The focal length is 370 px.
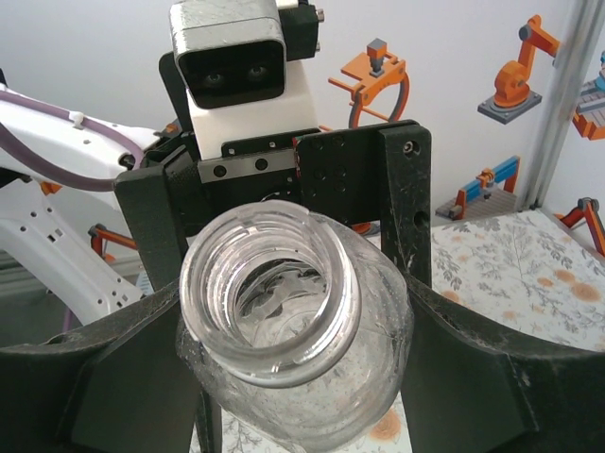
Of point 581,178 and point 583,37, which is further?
point 581,178

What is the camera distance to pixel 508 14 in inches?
24.07

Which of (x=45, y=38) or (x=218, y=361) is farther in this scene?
(x=45, y=38)

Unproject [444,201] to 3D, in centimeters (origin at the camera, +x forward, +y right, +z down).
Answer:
(82.6, 31.3, -5.3)

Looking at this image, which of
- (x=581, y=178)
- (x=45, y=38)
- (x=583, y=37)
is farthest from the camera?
(x=581, y=178)

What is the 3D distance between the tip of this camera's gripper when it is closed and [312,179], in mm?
43

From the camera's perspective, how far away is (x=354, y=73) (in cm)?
63.7

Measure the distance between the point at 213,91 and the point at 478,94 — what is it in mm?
670

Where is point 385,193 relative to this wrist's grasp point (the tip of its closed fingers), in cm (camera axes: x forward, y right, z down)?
(1.1, 3.7, -3.3)

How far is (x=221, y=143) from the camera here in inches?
7.02

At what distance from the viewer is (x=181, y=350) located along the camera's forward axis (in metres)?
0.106

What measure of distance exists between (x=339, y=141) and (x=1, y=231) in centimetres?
38.5

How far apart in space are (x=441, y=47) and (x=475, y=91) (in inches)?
4.37

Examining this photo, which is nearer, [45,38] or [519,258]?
[45,38]

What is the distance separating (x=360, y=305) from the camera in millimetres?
92

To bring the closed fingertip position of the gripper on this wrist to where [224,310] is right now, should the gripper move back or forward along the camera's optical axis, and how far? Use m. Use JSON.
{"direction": "back", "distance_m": 0.050}

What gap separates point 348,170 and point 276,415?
104mm

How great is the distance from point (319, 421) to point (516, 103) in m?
0.785

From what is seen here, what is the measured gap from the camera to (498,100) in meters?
0.700

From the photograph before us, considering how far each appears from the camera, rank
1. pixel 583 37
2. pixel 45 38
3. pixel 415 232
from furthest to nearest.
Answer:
pixel 583 37 → pixel 45 38 → pixel 415 232

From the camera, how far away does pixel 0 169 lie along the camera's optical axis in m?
0.365

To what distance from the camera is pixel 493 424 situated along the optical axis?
0.218 feet

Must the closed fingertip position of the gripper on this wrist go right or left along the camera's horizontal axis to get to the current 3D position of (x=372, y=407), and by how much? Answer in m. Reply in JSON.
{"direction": "right", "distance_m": 0.020}

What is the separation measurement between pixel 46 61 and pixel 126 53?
0.122m

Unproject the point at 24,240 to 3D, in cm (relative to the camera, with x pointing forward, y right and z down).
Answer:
(38.2, -29.1, 1.6)

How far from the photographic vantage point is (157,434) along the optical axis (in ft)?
0.303

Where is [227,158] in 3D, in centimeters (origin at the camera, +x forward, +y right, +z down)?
(17.8, -3.7, -3.2)
